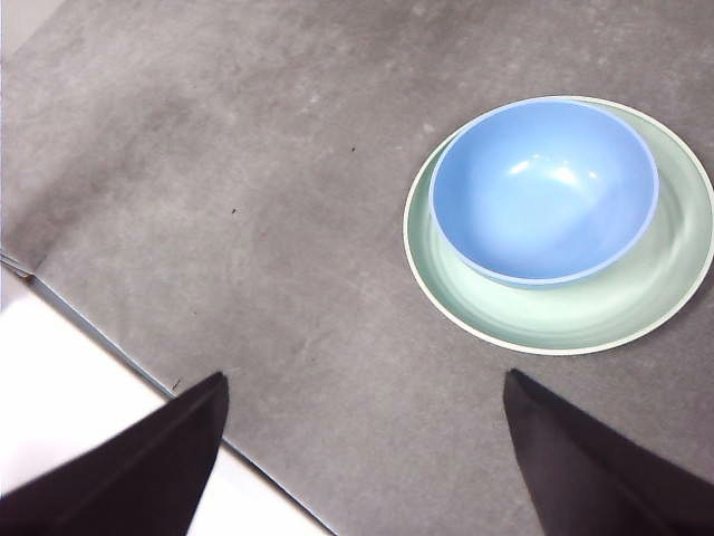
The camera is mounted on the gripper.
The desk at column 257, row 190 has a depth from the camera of 46 centimetres.
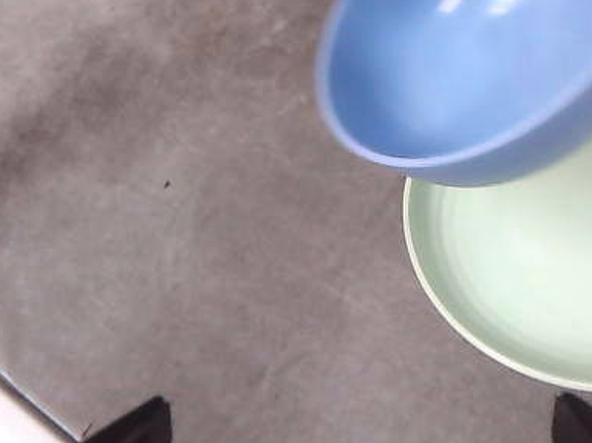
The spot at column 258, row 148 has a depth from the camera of 45 centimetres.
